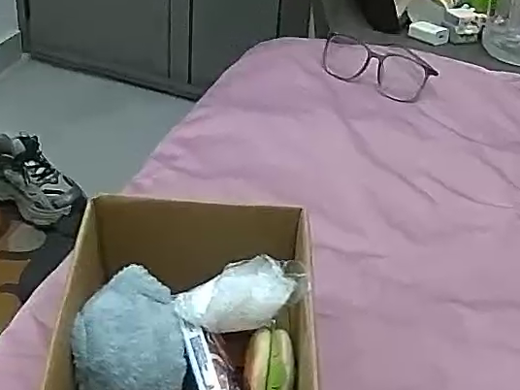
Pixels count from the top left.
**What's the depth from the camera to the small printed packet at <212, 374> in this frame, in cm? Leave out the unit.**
45.2

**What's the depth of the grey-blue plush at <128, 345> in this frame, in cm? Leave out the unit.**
43.1

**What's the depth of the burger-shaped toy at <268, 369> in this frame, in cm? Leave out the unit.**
46.5

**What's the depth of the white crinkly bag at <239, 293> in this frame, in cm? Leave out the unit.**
45.2

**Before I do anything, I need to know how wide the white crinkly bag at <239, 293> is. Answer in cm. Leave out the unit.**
4.5

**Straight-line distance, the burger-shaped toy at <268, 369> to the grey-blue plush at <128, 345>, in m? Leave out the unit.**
0.092

